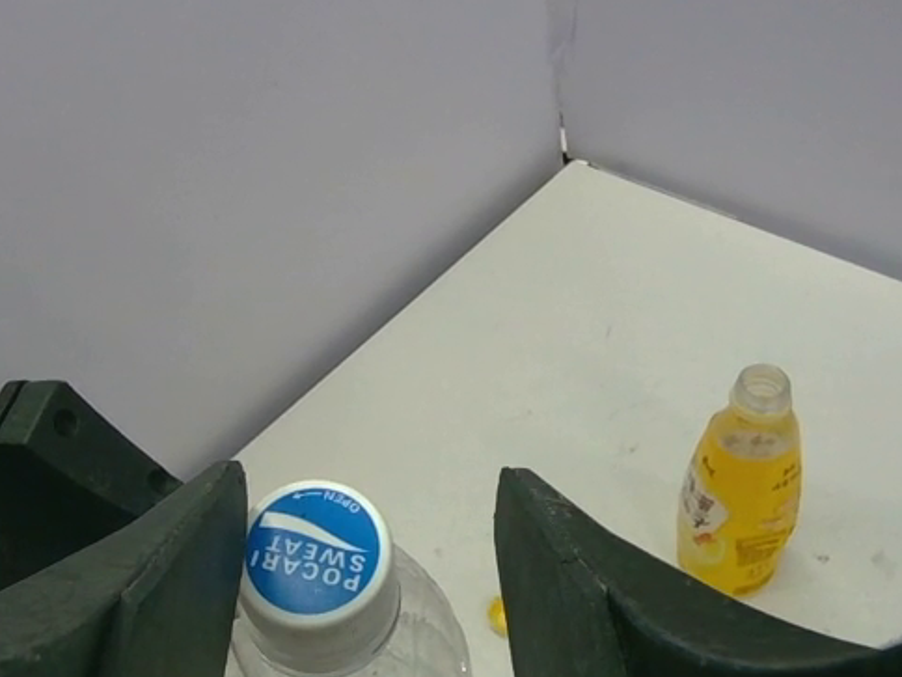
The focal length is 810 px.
Sweeping your gaze from the left side of the picture, which of the cap at <321, 592> or the yellow bottle at <742, 478> would you notice later?
the yellow bottle
If the arm drove the camera straight at either of the yellow bottle at <742, 478> or the cap at <321, 592> at the same speed, which would leave more time to stop before impact?
the yellow bottle
Would denying that the yellow bottle at <742, 478> is to the right of the cap at <321, 592> be a mistake?
yes
Which of the cap at <321, 592> or the yellow bottle at <742, 478> could the wrist camera touch with a shorter straight move?
the cap
